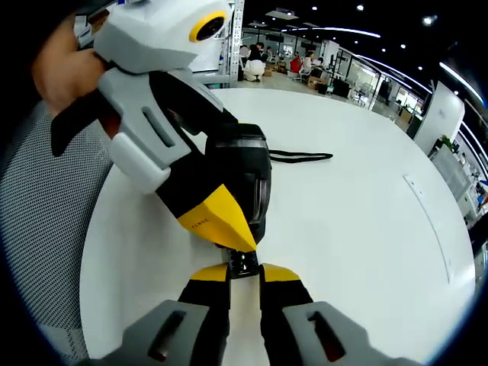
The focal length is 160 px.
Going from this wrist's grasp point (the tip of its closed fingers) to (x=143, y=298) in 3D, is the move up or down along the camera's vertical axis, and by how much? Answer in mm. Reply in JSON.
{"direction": "down", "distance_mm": 32}

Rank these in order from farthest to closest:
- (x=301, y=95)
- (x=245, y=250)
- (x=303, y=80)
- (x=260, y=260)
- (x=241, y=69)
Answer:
(x=303, y=80) → (x=241, y=69) → (x=301, y=95) → (x=260, y=260) → (x=245, y=250)

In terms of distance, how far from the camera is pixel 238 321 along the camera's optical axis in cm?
9.3

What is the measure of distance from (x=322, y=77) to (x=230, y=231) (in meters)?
4.764

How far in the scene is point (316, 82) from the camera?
3.144 meters

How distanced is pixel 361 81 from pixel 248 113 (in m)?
5.904

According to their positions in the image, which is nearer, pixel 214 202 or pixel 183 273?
pixel 214 202

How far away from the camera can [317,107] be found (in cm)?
40.2

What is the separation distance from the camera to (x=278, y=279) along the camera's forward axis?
0.081 m

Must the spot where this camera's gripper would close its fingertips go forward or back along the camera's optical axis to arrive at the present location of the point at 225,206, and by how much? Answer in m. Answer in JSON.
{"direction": "back", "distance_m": 0.041}

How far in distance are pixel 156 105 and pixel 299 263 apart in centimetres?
15.9

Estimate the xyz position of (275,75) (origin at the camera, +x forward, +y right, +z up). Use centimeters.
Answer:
(376.2, 84.4, 324.4)

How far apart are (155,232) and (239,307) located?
4.09 inches

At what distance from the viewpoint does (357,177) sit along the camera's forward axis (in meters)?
0.211

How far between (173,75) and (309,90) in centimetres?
410.0

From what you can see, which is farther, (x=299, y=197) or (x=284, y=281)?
(x=299, y=197)

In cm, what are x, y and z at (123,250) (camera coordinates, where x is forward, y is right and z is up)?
(11.8, -12.3, -6.2)

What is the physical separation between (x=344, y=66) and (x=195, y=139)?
5.936 m

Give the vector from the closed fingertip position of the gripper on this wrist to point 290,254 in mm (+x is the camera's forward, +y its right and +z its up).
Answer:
(8, 35, 2)

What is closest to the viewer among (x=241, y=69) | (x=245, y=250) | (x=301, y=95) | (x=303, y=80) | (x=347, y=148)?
(x=245, y=250)

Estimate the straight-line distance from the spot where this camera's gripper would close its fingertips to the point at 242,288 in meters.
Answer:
0.024

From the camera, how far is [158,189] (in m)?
0.073

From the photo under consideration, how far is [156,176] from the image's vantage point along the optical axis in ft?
0.206

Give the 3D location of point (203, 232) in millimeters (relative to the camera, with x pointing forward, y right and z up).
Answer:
(85, -24, -24)

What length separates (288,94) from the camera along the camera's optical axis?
18.02 inches

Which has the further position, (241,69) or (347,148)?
(241,69)

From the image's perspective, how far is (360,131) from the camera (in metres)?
0.340
